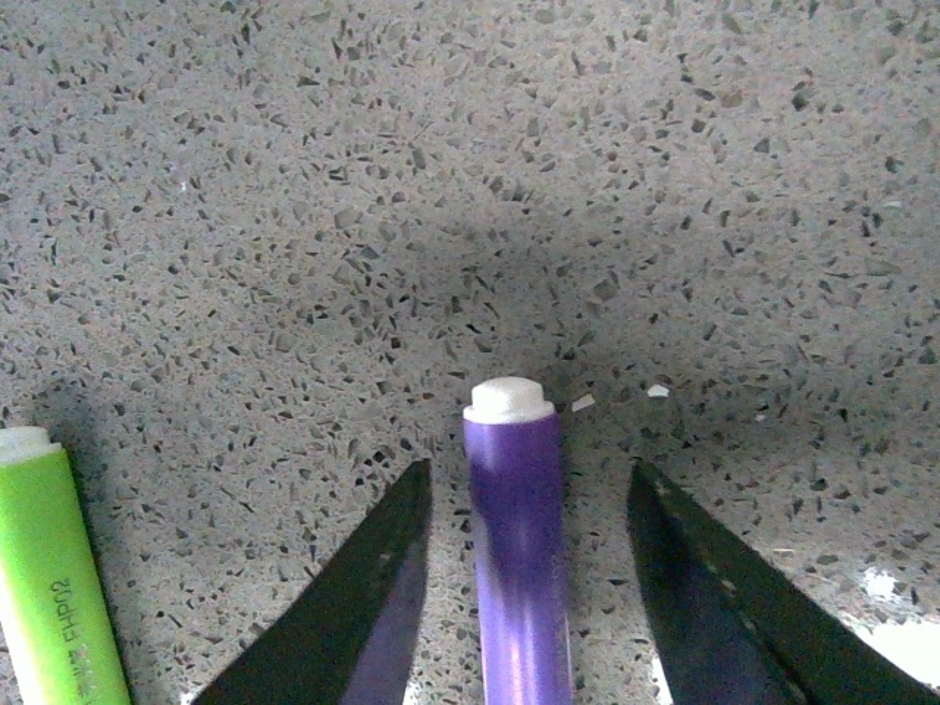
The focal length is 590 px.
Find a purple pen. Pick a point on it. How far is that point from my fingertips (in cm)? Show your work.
Where the fingertips would meet: at (521, 484), depth ≈ 10.2 cm
Purple pen: at (517, 545), depth ≈ 9.4 cm
Ahead = object depth − fingertip depth = 9.4 − 10.2 = -0.8 cm
Right of the fingertips ≈ -0.1 cm
Down from the fingertips ≈ 0.8 cm
Distance = √(ahead² + right² + down²) = √((-0.8)² + (-0.1)² + 0.8²) = 1.1 cm
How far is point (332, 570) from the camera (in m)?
0.072
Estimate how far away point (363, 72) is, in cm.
10.1
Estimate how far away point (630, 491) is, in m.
0.102
